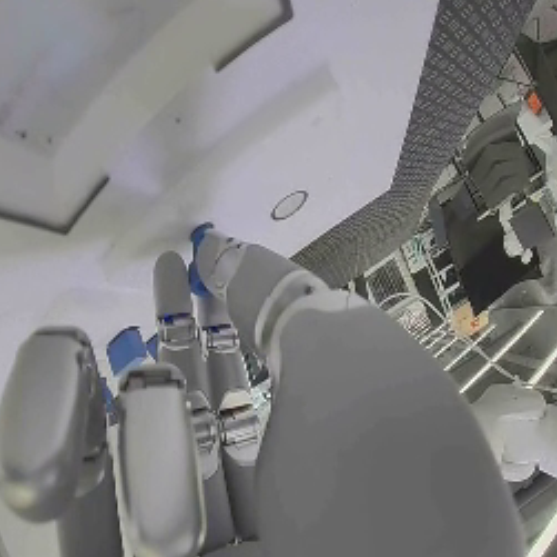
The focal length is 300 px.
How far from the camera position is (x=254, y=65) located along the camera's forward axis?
0.270 ft

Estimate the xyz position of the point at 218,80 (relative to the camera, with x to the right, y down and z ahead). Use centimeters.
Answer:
(-1.7, -4.5, 8.0)

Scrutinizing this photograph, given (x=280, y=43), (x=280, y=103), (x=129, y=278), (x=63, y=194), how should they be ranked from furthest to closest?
(x=129, y=278) → (x=280, y=103) → (x=280, y=43) → (x=63, y=194)

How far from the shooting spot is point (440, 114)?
6.96 inches

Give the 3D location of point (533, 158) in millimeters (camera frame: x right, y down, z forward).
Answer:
(1718, -765, 1599)

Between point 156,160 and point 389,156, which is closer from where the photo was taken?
point 156,160

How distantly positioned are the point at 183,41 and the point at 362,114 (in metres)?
0.105

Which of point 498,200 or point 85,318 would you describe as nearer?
point 85,318

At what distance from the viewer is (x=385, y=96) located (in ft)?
0.432

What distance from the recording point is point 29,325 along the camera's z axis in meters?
0.107

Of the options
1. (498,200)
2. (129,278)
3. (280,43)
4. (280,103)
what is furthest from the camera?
(498,200)

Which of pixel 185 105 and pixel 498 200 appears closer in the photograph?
pixel 185 105

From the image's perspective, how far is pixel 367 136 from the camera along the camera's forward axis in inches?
6.11

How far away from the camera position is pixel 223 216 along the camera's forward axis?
5.49 inches

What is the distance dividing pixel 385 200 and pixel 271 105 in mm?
203

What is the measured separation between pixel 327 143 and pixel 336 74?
3.7 cm

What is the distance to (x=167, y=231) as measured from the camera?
12.4 centimetres

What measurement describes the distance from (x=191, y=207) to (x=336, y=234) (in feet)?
0.609

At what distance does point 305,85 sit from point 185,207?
58mm

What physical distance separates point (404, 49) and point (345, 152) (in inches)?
2.18

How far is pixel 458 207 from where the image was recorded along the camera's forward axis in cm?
231.0

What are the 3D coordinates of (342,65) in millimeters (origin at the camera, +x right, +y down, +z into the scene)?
(22, -63, 101)

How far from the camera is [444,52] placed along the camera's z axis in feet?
0.403
